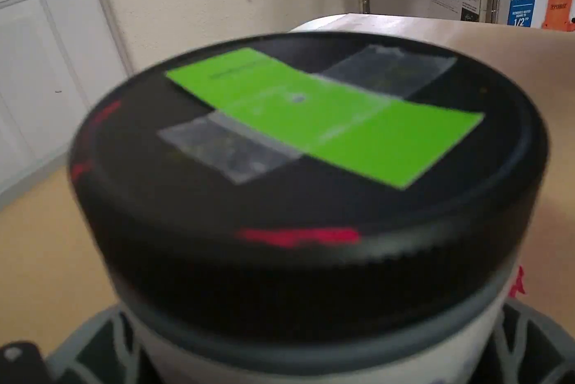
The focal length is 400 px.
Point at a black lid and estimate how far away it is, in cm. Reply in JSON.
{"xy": [309, 251], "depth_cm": 4.3}
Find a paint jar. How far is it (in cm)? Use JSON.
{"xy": [221, 206], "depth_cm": 4.8}
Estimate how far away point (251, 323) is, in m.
0.047
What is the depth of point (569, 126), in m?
0.199
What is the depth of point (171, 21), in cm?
82.9
